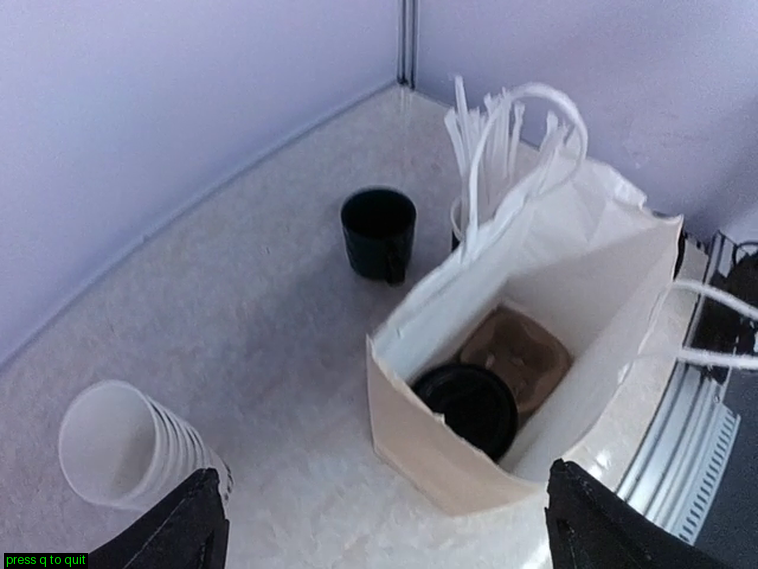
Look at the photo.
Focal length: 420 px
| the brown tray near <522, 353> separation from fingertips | 15.6 inches |
